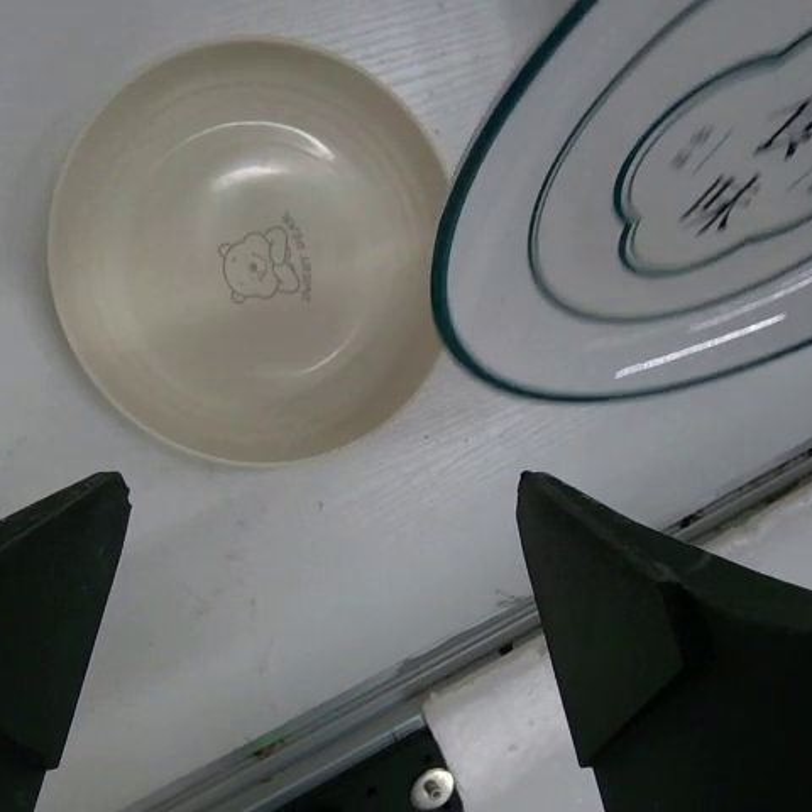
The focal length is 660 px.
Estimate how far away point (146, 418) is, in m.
0.31
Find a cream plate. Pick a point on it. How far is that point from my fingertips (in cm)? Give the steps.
Where the fingertips would meet: at (317, 487), depth ≈ 14.9 cm
Cream plate: at (249, 198), depth ≈ 32.3 cm
Ahead = object depth − fingertip depth = 32.3 − 14.9 = 17.4 cm
Right of the fingertips ≈ -4.0 cm
Down from the fingertips ≈ -12.2 cm
Total distance = √(ahead² + right² + down²) = √(17.4² + (-4.0)² + (-12.2)²) = 21.6 cm
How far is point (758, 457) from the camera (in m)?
0.45
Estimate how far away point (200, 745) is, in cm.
37.4
